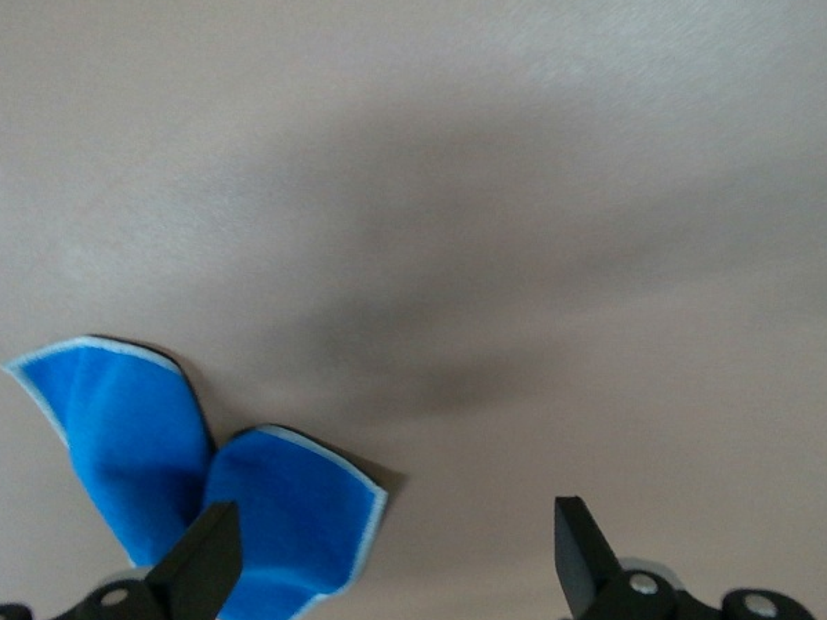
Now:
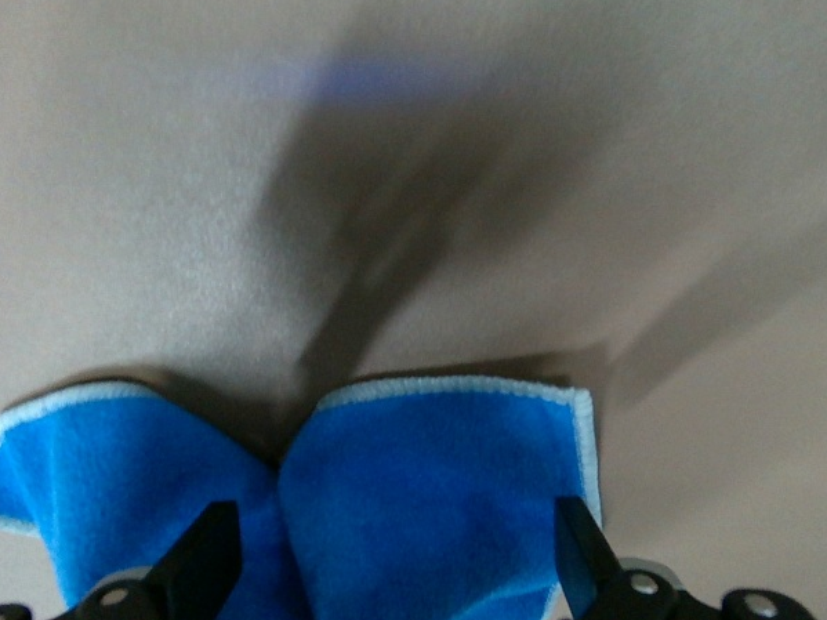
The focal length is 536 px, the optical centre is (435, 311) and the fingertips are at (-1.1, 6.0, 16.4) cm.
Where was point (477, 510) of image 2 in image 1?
[303, 522]
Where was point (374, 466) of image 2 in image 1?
[268, 473]
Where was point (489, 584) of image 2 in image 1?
[285, 561]
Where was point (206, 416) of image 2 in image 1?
[198, 402]
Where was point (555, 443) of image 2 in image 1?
[358, 511]
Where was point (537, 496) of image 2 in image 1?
[335, 536]
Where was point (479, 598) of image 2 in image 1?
[279, 565]
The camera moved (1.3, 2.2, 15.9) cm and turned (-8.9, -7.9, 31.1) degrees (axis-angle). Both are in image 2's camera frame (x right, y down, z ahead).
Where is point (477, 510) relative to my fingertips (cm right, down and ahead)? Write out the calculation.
Match in image 1: (303, 522)
Lens distortion: small
Corrected for the turn = (303, 522) rotated by (8.9, 7.9, -31.1) degrees = (479, 449)
Disparity in y = 449 - 510 = -61 px
Pixels from centre = 449 - 311 = 138 px
Depth = (focal length × move down - pixels from centre × move ahead) / disparity = (536 × 2.2 - 138 × 15.9) / (-61) = (1179.2 - 2194.2) / (-61) = -1015 / (-61) = 16.6 cm
Right of the camera = (x - centre x) × depth / focal length = (477 - 435) × 16.6 / 536 = 1.3 cm
Down from the camera = (y - centre y) × depth / focal length = (510 - 311) × 16.6 / 536 = 6.2 cm
From the fingertips = (right, down, depth) - fingertips = (1.3, 6.2, 16.6) - (-1.1, 6.0, 16.4) = (2.4, 0.2, 0.2) cm
Between the fingers? maybe
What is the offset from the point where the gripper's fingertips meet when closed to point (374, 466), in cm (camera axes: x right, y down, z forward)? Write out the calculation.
Match in image 1: (268, 473)
Lens distortion: small
Corrected for the turn = (268, 473) rotated by (8.9, 7.9, -31.1) degrees = (427, 426)
Disparity in x = 427 - 374 = 53 px
Pixels from centre = 427 - 435 = -8 px
Depth = (focal length × move right - pixels from centre × move ahead) / disparity = (536 × 1.3 - (-8) × 15.9) / 53 = (696.8 - (-127.2)) / 53 = 824 / 53 = 15.5 cm
Right of the camera = (x - centre x) × depth / focal length = (374 - 435) × 15.5 / 536 = -1.8 cm
Down from the camera = (y - centre y) × depth / focal length = (466 - 311) × 15.5 / 536 = 4.5 cm
From the fingertips = (right, down, depth) - fingertips = (-1.8, 4.5, 15.5) - (-1.1, 6.0, 16.4) = (-0.7, -1.5, -0.9) cm
Between the fingers? maybe
